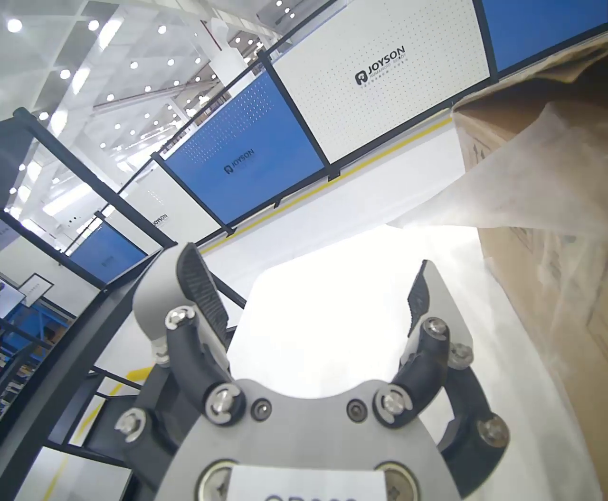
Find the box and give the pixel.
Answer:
(541, 293)

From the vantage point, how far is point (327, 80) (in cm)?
181.3

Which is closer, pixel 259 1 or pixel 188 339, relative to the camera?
pixel 188 339

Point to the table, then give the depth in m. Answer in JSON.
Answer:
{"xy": [332, 328], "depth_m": 0.287}

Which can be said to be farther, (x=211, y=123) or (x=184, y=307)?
(x=211, y=123)

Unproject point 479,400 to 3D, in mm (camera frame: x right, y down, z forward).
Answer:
(55, 49, 69)

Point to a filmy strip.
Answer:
[494, 189]

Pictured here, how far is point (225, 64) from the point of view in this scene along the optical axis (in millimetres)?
4195

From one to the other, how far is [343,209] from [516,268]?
1.61m

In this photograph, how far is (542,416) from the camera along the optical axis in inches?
5.31

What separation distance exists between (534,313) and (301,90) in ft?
7.33

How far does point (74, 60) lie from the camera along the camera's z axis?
9.654ft

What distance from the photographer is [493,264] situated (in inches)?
8.21

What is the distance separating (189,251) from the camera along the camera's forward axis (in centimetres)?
10.4

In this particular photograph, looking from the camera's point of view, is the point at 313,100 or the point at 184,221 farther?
the point at 184,221

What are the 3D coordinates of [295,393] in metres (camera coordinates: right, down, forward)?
(-0.016, 0.163, 0.254)

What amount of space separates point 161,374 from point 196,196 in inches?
113.71

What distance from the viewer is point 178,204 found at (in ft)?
7.91

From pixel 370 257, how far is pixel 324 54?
2.06 m

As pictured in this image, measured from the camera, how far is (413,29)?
5.058 feet
